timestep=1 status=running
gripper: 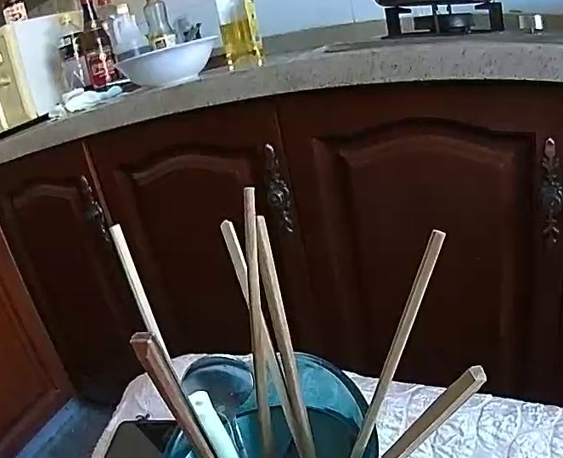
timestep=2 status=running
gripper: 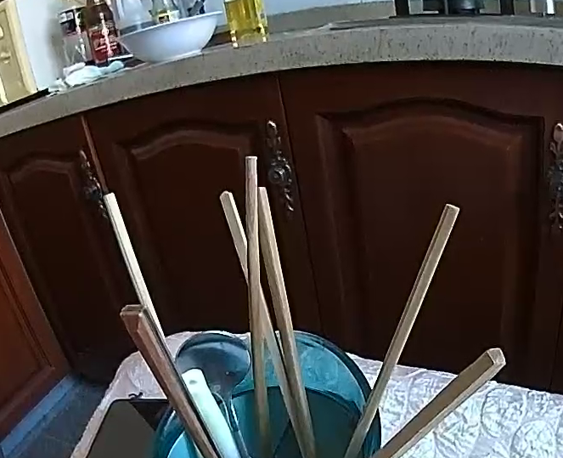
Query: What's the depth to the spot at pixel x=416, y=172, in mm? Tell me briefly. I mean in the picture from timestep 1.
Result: The depth is 697 mm.
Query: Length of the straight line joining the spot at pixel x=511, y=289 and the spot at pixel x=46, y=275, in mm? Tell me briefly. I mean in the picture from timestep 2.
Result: Close to 1008 mm.
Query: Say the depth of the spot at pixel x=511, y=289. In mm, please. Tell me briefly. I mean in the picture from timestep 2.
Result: I'd say 699 mm.
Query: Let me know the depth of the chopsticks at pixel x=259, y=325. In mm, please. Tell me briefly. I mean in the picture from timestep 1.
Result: Estimated at 284 mm.
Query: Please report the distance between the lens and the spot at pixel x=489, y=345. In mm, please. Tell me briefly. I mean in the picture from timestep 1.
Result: Approximately 748 mm.
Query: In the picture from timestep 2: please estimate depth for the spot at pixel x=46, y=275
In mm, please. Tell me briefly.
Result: Close to 1173 mm.
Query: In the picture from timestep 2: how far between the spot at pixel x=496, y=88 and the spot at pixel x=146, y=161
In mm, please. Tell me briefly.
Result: Around 568 mm.
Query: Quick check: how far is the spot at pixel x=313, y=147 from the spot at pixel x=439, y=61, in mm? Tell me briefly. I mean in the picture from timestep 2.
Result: It's about 218 mm.
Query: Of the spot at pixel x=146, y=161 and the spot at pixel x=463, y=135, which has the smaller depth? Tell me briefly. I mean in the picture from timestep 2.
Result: The spot at pixel x=463, y=135, I think.
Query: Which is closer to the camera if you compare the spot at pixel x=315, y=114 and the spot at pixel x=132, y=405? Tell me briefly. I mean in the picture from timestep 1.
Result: The spot at pixel x=132, y=405, I think.
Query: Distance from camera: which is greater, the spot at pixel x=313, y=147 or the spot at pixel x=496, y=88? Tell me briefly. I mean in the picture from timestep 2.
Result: The spot at pixel x=313, y=147.
